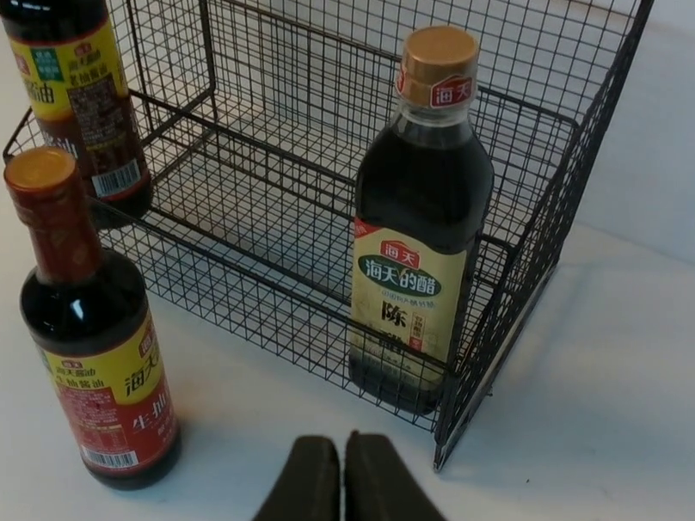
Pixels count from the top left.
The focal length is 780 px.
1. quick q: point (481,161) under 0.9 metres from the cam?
Yep.
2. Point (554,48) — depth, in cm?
Measured from the camera, point (554,48) is 61.8 centimetres away.
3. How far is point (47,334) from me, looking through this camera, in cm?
From the lens, point (47,334) is about 40.1 centimetres away.
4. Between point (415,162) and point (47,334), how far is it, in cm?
Point (47,334) and point (415,162) are 20.9 centimetres apart.
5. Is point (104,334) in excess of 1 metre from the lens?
Nope.
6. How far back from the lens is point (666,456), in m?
Along the camera's viewing axis, point (666,456) is 0.552 metres out.
